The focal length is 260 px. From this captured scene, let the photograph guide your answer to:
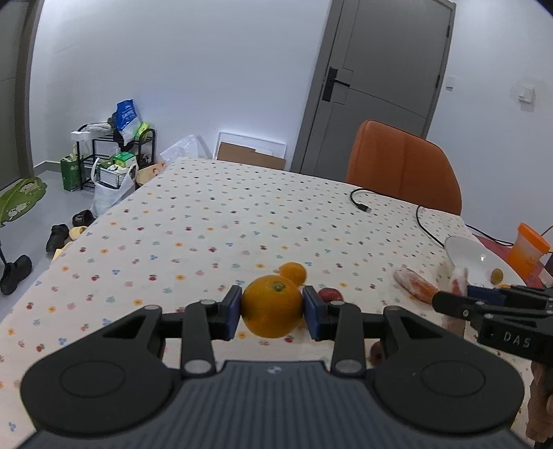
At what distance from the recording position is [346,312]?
97 mm

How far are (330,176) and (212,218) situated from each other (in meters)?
1.538

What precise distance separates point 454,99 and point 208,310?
5.974 feet

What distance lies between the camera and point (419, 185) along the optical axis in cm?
71.3

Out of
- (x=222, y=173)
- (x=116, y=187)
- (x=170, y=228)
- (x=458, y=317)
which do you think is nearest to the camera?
(x=458, y=317)

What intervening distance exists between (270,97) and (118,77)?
116.2cm

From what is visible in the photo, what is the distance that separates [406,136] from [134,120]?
1640mm

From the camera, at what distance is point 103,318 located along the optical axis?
16.0 cm

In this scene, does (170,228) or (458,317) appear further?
(170,228)

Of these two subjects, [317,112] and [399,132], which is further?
[317,112]

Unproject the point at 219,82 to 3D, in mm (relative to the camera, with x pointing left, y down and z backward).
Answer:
(362, -966, -1441)

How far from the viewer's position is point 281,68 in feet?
4.569

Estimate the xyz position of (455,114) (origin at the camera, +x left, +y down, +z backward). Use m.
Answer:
(-1.122, -0.723, -1.186)

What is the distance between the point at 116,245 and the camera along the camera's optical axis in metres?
0.232

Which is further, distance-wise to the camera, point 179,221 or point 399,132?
point 399,132

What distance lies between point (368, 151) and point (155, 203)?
519 millimetres

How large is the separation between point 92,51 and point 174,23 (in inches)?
29.03

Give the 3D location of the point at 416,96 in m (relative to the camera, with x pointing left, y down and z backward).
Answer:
(-0.971, -0.924, -1.396)

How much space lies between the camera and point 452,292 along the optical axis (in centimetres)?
17.6

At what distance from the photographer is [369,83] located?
4.569 ft

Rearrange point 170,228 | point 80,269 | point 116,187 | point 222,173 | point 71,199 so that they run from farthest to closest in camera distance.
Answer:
1. point 71,199
2. point 116,187
3. point 222,173
4. point 170,228
5. point 80,269

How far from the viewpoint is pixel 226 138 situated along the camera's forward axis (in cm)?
161.9

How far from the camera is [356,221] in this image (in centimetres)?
39.2
